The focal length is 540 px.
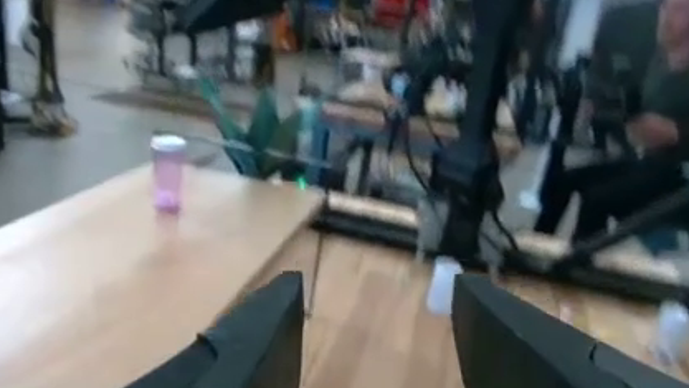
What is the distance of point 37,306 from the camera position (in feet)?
0.999

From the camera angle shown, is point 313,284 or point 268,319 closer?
point 268,319

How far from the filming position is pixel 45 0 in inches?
153.32

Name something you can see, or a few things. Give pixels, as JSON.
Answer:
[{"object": "seated person", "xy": [674, 88]}]

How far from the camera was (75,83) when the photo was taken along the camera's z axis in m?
4.938

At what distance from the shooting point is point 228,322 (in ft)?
0.260

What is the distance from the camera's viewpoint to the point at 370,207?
0.926 m

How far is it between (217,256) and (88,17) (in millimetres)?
5230

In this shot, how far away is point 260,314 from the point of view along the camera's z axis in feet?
0.270

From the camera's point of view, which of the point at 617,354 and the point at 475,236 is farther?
the point at 475,236

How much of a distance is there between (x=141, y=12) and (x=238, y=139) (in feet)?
15.769

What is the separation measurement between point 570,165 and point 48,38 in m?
4.242

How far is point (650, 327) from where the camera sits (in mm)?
690

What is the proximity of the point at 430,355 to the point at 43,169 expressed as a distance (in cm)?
309.2

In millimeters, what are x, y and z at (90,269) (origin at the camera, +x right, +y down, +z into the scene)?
(-168, 50, 349)

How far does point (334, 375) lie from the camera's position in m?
0.511

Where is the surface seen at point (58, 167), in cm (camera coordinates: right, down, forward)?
(-167.4, -15.4, 310.5)

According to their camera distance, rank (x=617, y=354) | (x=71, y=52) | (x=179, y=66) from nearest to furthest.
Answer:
(x=617, y=354) < (x=71, y=52) < (x=179, y=66)
